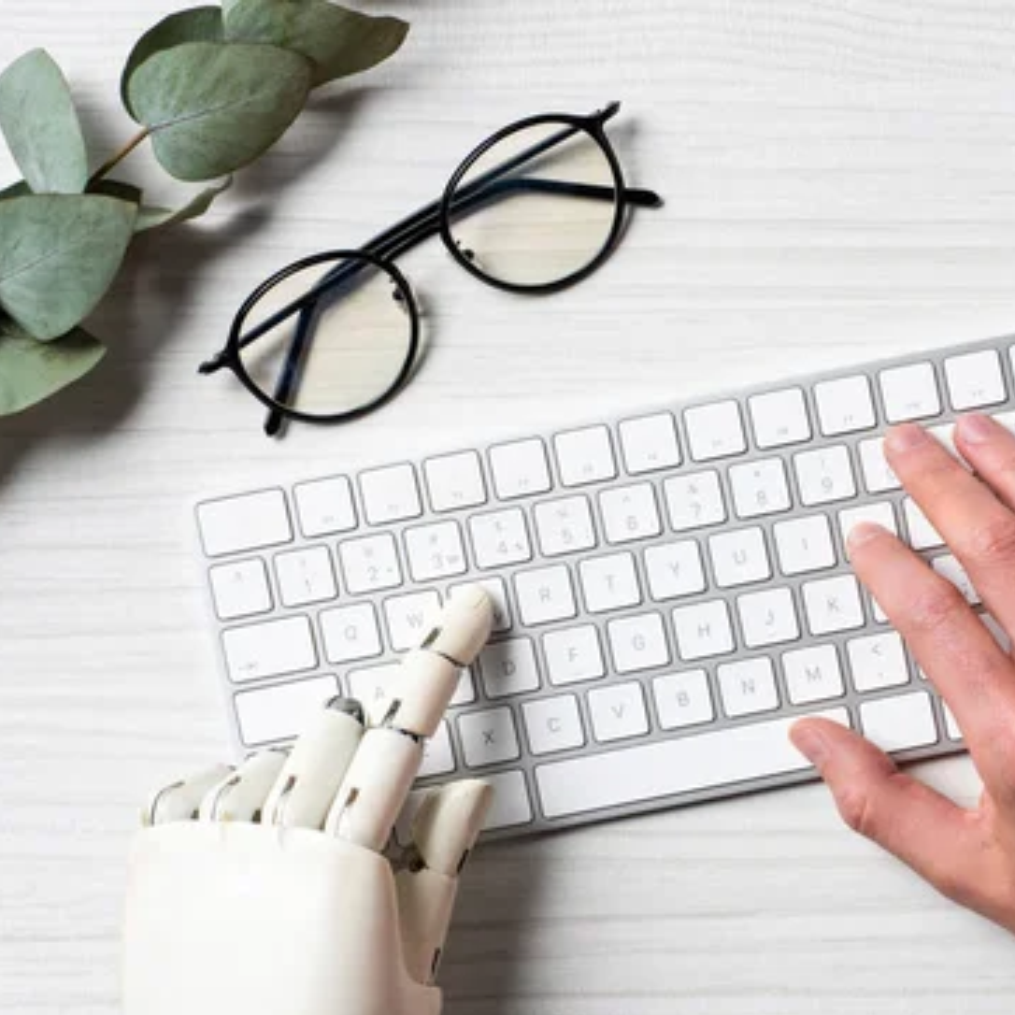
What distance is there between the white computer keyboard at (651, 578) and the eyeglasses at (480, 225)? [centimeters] 11.8 cm.
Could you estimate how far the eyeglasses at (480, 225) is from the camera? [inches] 26.6 in.
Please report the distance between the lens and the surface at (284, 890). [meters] 0.611 m.
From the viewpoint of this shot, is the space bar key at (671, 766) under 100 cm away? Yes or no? Yes.
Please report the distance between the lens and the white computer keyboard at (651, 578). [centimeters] 65.8 cm.
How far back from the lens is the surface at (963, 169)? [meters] 0.672 m.
